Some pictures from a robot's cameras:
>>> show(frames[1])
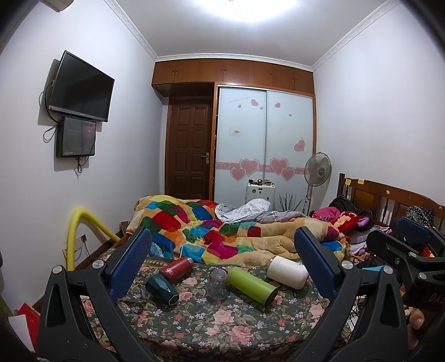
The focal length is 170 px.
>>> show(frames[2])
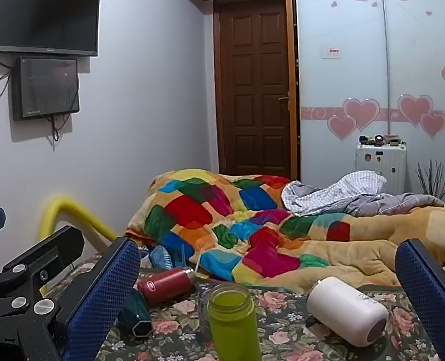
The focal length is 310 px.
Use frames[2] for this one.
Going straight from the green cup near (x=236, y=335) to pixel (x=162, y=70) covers 2.39 m.
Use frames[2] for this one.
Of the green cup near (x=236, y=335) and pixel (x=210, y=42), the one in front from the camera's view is the green cup near (x=236, y=335).
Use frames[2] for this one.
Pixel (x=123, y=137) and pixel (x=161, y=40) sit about 0.93 m from each other.
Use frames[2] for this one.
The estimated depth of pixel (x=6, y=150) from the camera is 1.19 m.
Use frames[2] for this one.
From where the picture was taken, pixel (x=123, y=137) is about 2.04 m away.
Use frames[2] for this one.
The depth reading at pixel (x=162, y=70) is 2.42 m.
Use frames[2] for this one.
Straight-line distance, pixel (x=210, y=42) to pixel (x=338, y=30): 1.49 m.
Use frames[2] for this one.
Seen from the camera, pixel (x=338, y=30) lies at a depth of 2.04 m.
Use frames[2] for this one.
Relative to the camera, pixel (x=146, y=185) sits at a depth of 2.34 m.
